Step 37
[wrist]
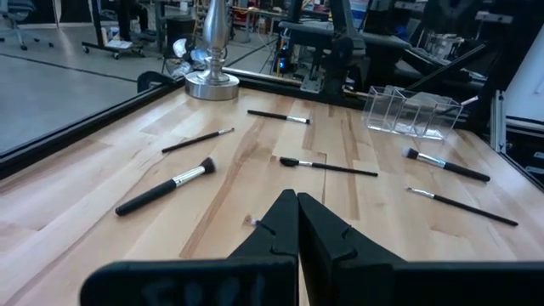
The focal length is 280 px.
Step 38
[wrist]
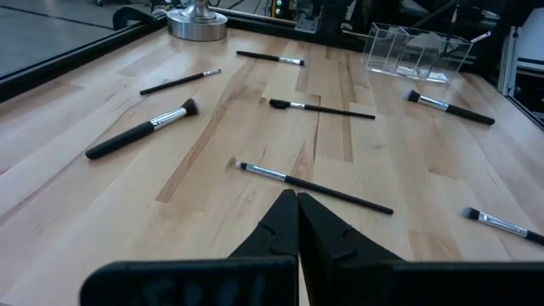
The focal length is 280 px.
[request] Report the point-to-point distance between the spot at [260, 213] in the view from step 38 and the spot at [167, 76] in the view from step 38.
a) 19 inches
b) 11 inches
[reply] b
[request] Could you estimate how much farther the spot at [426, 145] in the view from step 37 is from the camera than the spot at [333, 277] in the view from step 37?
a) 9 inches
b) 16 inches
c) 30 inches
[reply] b
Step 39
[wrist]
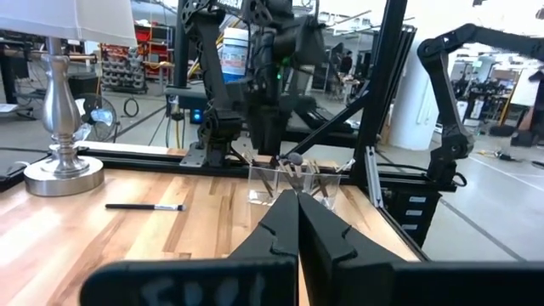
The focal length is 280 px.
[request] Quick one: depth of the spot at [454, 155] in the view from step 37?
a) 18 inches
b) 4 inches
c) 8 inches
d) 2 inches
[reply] a
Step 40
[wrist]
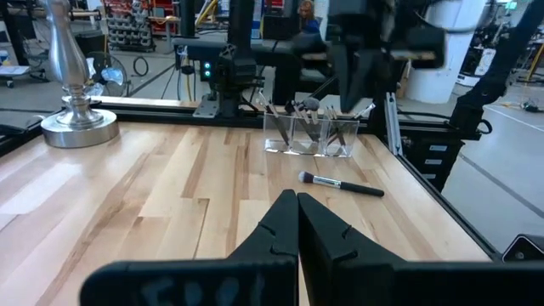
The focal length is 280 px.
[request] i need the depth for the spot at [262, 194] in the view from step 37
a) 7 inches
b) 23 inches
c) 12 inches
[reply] c
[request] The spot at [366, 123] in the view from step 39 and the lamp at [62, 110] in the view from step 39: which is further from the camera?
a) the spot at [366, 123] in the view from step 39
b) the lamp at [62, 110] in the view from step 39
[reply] a
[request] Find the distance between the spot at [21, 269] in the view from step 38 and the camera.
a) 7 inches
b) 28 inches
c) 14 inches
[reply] a
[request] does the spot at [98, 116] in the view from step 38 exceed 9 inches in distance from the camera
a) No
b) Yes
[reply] b
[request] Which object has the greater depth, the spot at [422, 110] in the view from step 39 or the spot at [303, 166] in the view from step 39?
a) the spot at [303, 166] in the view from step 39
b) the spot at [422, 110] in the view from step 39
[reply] b
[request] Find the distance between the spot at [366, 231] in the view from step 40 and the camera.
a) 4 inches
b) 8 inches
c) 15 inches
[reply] c
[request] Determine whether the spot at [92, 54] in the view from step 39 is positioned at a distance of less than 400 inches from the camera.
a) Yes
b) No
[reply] a
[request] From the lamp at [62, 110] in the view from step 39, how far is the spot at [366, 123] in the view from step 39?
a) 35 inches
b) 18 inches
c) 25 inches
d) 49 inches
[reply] c
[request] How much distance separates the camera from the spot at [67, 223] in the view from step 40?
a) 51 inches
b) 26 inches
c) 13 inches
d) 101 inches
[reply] c
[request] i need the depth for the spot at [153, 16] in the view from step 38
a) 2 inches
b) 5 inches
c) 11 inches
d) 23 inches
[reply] d
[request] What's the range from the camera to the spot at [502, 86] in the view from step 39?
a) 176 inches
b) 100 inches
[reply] a
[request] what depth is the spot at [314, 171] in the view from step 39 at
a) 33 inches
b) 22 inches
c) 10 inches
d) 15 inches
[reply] b
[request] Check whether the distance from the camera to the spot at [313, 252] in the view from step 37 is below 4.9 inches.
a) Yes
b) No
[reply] a
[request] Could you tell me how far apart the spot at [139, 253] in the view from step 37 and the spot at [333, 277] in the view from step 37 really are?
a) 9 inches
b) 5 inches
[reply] a
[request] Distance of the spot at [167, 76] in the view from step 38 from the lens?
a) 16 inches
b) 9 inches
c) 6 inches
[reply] a
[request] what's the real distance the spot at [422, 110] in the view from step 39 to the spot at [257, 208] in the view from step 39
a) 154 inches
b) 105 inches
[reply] a
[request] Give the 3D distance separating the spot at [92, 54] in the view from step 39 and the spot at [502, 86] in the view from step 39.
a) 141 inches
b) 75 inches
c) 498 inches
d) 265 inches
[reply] d
